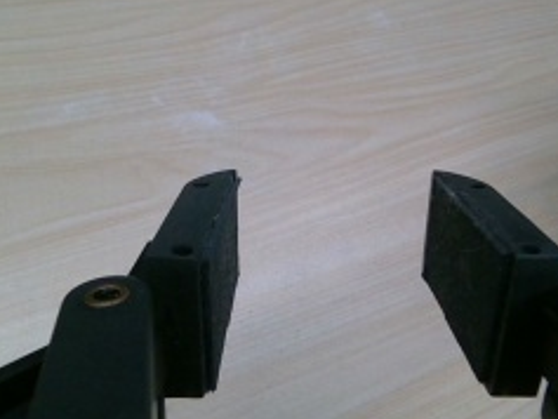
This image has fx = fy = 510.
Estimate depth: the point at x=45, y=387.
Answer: 5.8cm.
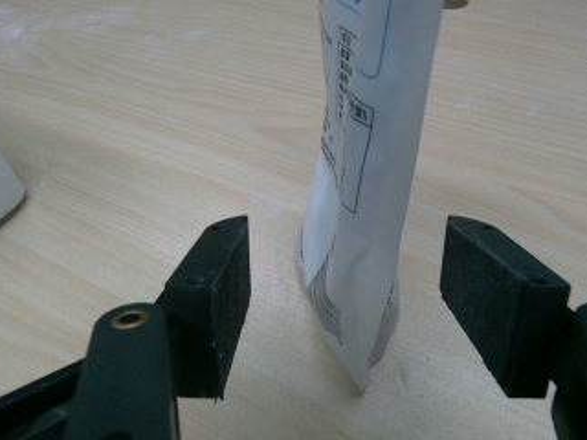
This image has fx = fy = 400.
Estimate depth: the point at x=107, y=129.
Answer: 26.9cm.
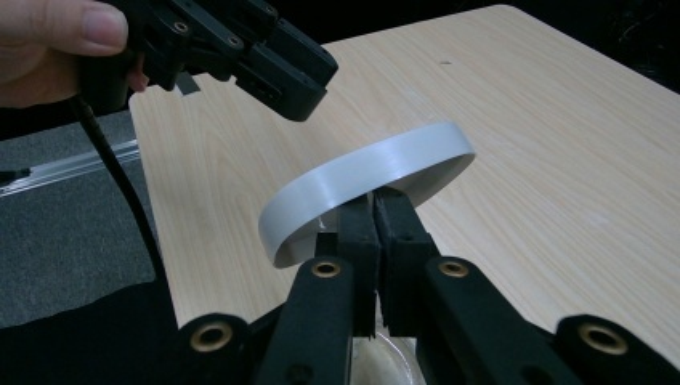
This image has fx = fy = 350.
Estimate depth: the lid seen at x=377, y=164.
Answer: 9.4cm.
